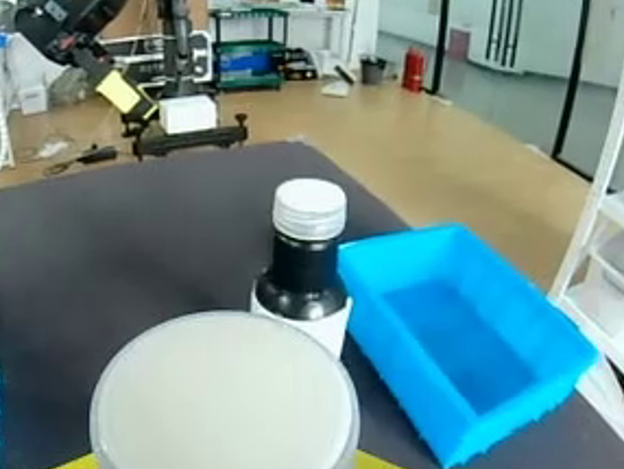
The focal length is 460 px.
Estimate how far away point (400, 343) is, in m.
0.36
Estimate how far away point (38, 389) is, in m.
0.38
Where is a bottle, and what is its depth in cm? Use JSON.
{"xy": [302, 291], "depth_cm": 27.0}
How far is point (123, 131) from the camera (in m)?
2.98
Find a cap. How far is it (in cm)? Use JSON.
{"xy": [310, 206], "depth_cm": 24.3}
